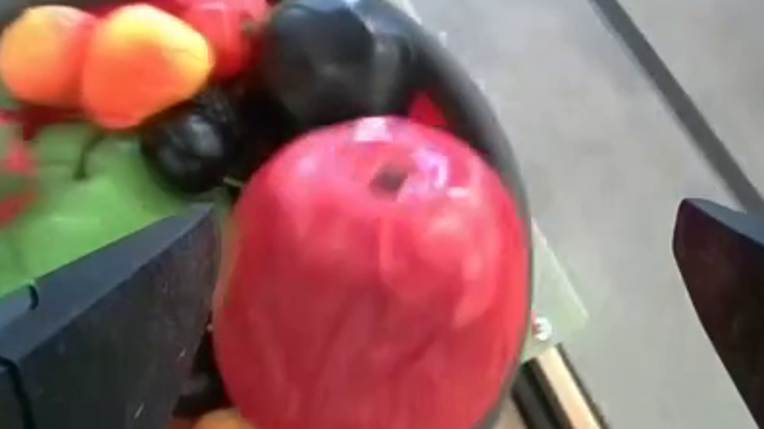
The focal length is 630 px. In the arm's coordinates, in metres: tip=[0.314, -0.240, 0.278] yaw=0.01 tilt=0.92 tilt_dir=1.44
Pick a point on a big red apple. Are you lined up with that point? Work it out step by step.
Big red apple: at (368, 289)
Where the gripper would land if lowered vertically: (428, 289)
Gap right in the picture ≈ -0.012 m
Gap up in the picture ≈ 0.000 m
Picture right, in the arm's axes = (cos(yaw), sin(yaw)) = (cos(0.01), sin(0.01)) = (1.000, 0.010)
Picture up, in the arm's axes = (-sin(yaw), cos(yaw)) = (-0.010, 1.000)
Move = gap right × picture right + gap up × picture up = -0.012 × (1.000, 0.010) + 0.000 × (-0.010, 1.000) = (-0.012, 0.000) m
New position = tip + move = (0.314, -0.240) + (-0.012, 0.000) = (0.302, -0.240) m
Length of the move = √((-0.012)² + 0.000²) = 0.012 m
Lined up (within 0.02 m)? 0.012 < 0.02, so yes
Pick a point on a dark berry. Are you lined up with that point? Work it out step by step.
Dark berry: at (331, 56)
Where the gripper would land if lowered vertically: (428, 289)
Gap right in the picture ≈ -0.023 m
Gap up in the picture ≈ 0.076 m
Picture right, in the arm's axes = (cos(yaw), sin(yaw)) = (cos(0.01), sin(0.01)) = (1.000, 0.010)
Picture up, in the arm's axes = (-sin(yaw), cos(yaw)) = (-0.010, 1.000)
Move = gap right × picture right + gap up × picture up = -0.023 × (1.000, 0.010) + 0.076 × (-0.010, 1.000) = (-0.024, 0.076) m
New position = tip + move = (0.314, -0.240) + (-0.024, 0.076) = (0.290, -0.164) m
Length of the move = √((-0.024)² + 0.076²) = 0.080 m
Lined up (within 0.02 m)? 0.080 ≥ 0.02, so no
